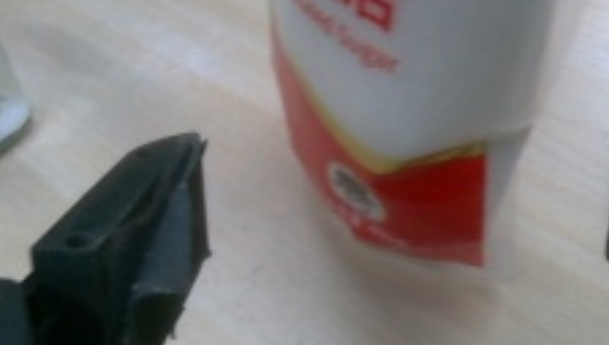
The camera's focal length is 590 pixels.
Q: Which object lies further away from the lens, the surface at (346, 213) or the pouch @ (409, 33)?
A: the surface at (346, 213)
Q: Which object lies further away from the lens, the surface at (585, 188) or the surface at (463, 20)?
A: the surface at (585, 188)
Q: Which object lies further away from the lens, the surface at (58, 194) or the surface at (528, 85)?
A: the surface at (58, 194)
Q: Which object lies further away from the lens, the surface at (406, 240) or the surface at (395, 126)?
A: the surface at (406, 240)
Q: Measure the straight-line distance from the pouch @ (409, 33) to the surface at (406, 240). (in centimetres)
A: 7.2 cm
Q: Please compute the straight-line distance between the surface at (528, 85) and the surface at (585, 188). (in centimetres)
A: 10.0 cm
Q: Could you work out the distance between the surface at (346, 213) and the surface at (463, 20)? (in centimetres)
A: 8.0 cm
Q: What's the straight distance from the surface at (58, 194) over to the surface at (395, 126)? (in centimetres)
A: 14.9 cm
